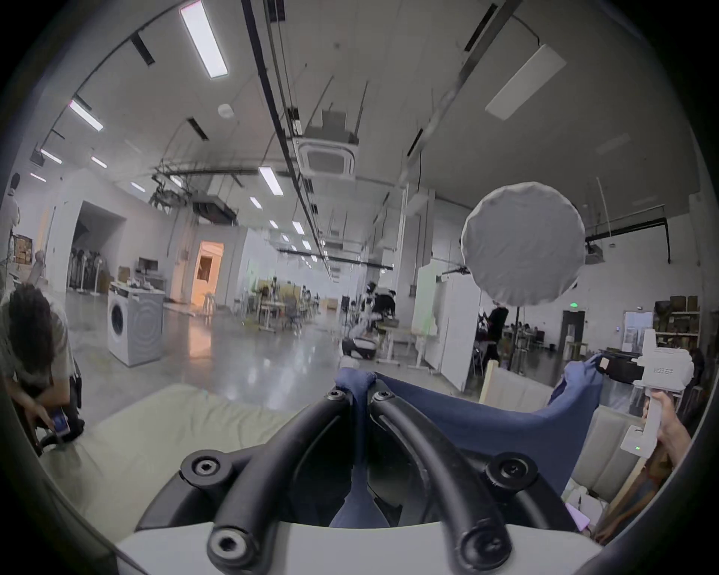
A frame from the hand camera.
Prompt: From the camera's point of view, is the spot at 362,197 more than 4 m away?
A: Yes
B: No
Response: A

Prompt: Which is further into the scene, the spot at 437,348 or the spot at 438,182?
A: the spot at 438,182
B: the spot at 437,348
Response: A

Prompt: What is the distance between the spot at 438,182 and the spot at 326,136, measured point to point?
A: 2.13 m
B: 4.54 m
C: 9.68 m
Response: B

